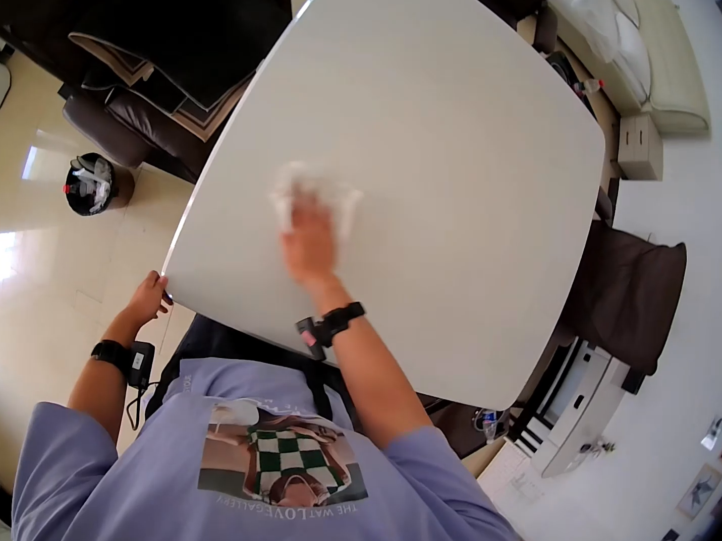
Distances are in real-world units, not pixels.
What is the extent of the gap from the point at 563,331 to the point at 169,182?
1581 mm

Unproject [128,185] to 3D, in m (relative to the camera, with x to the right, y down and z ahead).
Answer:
(-0.956, -0.348, 0.986)

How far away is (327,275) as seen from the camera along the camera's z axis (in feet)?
1.620

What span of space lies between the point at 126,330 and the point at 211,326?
21.0 cm

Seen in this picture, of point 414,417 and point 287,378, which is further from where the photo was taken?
point 287,378

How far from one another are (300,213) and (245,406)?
12.45 inches

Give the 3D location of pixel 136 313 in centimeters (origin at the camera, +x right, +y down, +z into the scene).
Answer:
(-33.7, 7.1, 37.7)

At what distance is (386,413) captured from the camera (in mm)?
355

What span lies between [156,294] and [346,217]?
351mm

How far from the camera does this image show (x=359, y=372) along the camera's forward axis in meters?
0.398

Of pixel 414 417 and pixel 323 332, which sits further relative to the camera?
pixel 323 332

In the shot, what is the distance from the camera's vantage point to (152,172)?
3.370 feet

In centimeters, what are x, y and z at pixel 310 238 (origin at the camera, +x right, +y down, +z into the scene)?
(-8.0, -5.2, 49.3)

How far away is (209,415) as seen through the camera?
0.239 metres

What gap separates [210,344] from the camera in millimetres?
482

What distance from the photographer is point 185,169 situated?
673 millimetres

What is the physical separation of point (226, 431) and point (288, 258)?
0.313 metres

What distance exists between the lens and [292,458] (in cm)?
22.0

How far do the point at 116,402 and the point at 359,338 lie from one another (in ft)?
1.145

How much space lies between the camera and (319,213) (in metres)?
0.509

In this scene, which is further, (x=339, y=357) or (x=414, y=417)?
(x=339, y=357)
